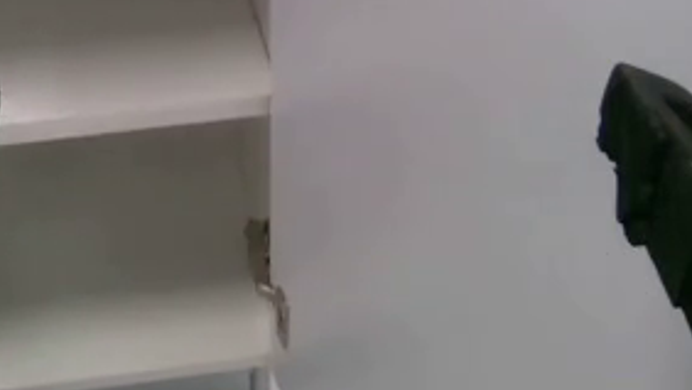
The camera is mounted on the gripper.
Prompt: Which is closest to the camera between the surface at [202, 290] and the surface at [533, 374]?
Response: The surface at [533, 374].

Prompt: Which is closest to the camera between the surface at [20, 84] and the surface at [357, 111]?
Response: The surface at [357, 111].

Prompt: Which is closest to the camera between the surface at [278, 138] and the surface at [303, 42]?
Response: The surface at [303, 42].

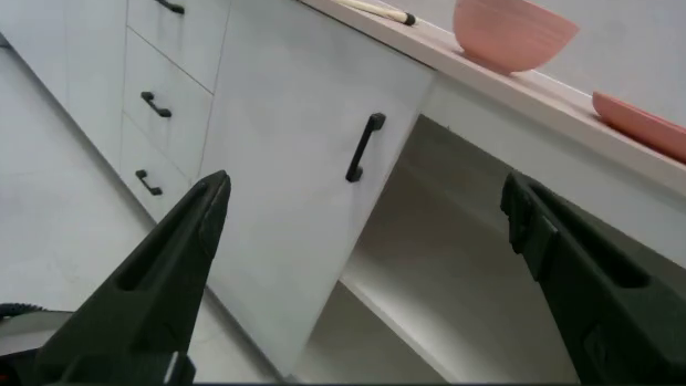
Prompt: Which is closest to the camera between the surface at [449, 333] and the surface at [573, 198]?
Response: The surface at [573, 198].

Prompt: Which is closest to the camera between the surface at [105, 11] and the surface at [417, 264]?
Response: The surface at [417, 264].

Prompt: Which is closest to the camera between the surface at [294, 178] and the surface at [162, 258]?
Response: The surface at [162, 258].

